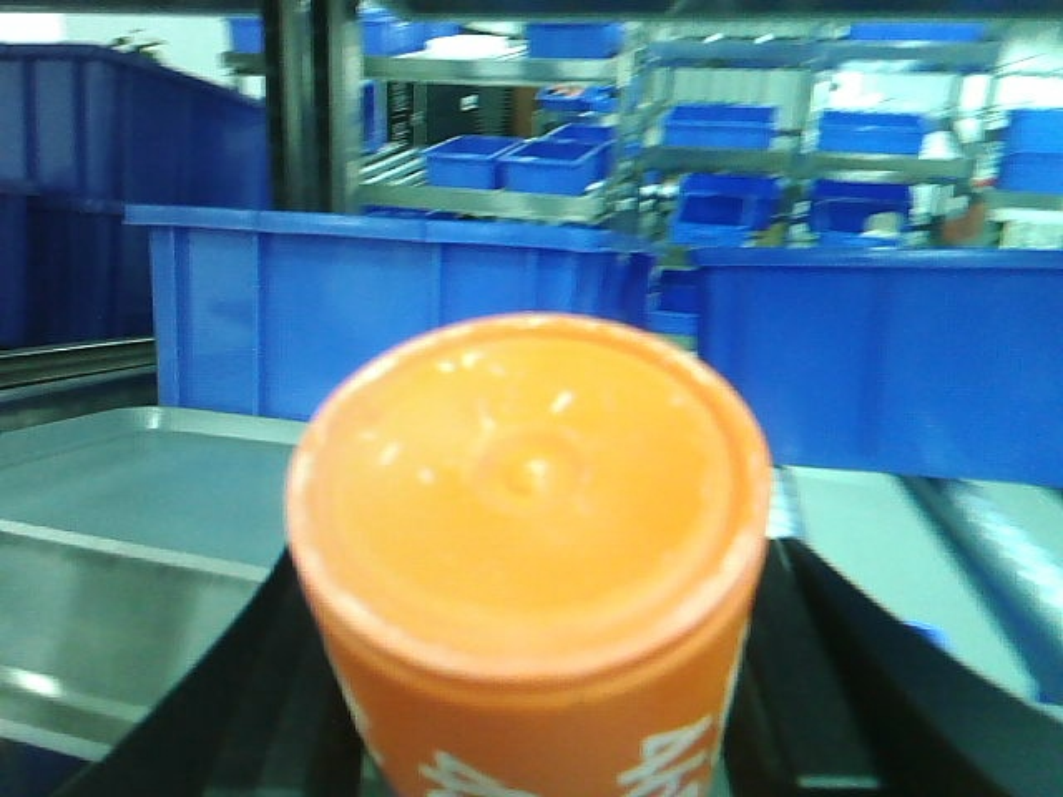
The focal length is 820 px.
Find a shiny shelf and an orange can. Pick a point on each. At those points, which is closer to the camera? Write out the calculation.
Shiny shelf: pixel (117, 500), depth ≈ 44.7 cm
Orange can: pixel (529, 500), depth ≈ 7.9 cm
Compare the depths: 7.9 < 44.7
Answer: orange can
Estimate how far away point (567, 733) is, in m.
0.071
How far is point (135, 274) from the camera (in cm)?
85.1
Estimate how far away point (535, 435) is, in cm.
8.5
